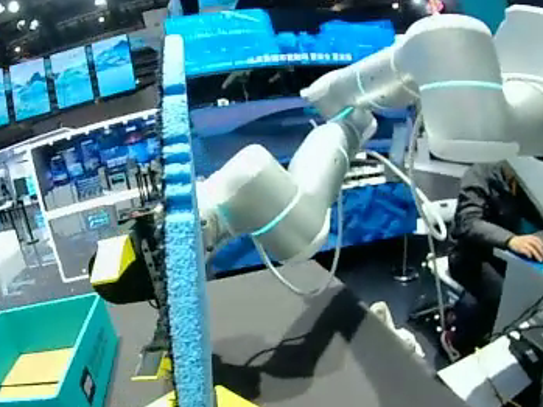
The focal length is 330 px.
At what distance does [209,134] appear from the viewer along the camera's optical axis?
2360 millimetres

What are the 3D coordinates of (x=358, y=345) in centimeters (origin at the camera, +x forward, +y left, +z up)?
(60.8, -18.5, -27.7)

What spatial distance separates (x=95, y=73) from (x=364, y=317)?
21.937 feet

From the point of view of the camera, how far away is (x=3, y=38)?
4392 millimetres

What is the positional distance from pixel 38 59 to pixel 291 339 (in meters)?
7.13

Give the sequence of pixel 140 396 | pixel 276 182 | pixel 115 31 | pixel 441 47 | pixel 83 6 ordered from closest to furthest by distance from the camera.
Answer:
pixel 441 47 < pixel 276 182 < pixel 140 396 < pixel 83 6 < pixel 115 31

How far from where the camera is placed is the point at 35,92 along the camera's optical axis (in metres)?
5.11

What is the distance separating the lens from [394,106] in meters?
0.52

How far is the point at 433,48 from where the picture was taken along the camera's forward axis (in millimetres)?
338

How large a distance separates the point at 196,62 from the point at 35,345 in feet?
7.00

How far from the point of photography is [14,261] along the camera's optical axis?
412.6cm

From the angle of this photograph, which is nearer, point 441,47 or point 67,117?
point 441,47

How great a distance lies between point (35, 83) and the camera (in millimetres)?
5068

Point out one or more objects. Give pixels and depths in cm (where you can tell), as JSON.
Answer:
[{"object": "insole", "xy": [185, 272]}, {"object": "shoebox", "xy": [35, 381], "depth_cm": 50.0}]

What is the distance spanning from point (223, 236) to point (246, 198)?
0.207ft

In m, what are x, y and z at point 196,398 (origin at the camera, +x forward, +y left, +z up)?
(0.061, 0.015, -0.042)

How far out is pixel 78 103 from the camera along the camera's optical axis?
552.9 cm

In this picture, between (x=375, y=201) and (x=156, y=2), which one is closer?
(x=375, y=201)
